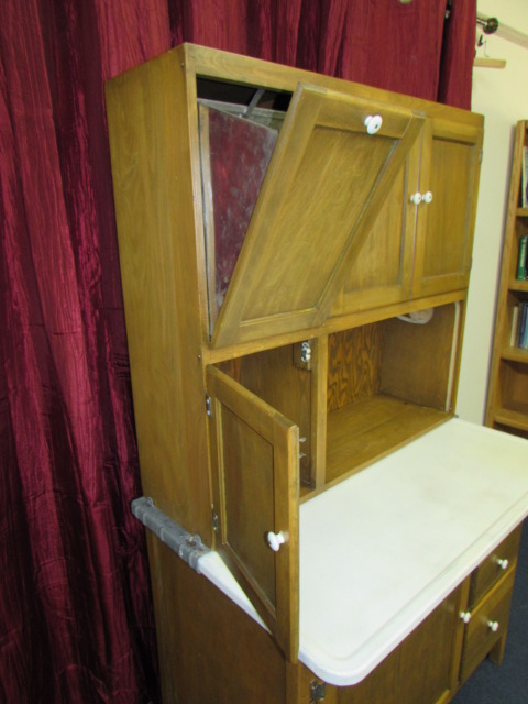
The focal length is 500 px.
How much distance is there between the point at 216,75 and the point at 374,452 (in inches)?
41.0

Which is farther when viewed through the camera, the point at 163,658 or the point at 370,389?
the point at 370,389

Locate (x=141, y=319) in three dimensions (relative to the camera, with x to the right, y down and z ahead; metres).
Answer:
(-0.26, -0.07, 1.06)

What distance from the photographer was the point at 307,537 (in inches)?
43.6

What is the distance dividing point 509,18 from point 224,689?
262cm

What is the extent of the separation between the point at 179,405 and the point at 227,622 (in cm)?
47

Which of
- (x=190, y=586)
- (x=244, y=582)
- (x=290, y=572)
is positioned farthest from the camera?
(x=190, y=586)

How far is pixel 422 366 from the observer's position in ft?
5.67

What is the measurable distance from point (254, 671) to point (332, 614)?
0.77 feet

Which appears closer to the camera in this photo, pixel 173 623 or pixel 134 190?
pixel 134 190

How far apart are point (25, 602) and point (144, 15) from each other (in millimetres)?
1303

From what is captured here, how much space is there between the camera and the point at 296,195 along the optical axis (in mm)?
831

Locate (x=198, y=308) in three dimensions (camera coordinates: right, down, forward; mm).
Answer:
(-115, -77, 883)

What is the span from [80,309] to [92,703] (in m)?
1.03

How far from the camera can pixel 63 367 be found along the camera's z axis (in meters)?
1.07

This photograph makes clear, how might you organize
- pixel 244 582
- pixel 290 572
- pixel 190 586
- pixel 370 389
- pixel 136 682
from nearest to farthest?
pixel 290 572
pixel 244 582
pixel 190 586
pixel 136 682
pixel 370 389

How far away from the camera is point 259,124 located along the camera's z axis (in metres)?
0.87

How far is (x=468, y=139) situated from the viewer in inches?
53.9

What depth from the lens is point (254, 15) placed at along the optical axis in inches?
49.1

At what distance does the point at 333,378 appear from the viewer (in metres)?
1.68

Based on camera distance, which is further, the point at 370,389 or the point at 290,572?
the point at 370,389

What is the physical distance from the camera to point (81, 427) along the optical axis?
1.11 metres

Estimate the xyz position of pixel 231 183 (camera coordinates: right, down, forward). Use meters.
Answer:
(-0.06, -0.29, 0.87)
